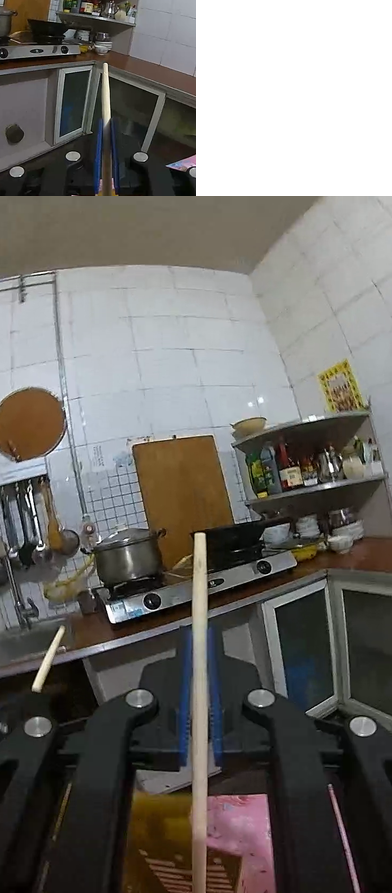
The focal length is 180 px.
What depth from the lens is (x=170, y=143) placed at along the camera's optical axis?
108.5 cm

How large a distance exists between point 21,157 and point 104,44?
1238mm

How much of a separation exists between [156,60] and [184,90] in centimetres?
68.7

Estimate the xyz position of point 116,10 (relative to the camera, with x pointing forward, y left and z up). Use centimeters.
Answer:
(146.9, -16.6, 77.7)

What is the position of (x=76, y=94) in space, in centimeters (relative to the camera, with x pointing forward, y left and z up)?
(127.3, 14.8, 2.6)

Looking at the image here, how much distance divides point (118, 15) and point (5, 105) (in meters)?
1.193

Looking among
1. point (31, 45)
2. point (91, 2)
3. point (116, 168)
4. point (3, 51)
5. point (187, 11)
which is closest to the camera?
point (116, 168)

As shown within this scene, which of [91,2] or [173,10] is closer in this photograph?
[173,10]

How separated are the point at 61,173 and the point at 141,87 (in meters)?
1.048

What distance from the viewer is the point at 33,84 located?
1019 mm

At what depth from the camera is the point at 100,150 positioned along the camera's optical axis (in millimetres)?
86

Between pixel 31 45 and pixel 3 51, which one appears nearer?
pixel 3 51

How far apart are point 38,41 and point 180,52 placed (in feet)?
3.765

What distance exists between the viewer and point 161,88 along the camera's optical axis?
3.265ft

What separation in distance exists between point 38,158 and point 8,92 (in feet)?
1.893

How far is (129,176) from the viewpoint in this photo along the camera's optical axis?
71 millimetres

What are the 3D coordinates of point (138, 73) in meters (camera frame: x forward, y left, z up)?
(1.127, -0.259, 0.155)

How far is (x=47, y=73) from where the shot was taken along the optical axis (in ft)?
3.507

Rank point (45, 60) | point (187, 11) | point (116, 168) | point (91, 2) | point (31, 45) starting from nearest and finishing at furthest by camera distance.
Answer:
point (116, 168) < point (31, 45) < point (45, 60) < point (187, 11) < point (91, 2)

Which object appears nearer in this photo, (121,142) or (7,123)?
(121,142)

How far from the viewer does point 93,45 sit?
1.586m

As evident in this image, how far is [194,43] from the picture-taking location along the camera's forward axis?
1301 mm

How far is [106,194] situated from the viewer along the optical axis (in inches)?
4.17
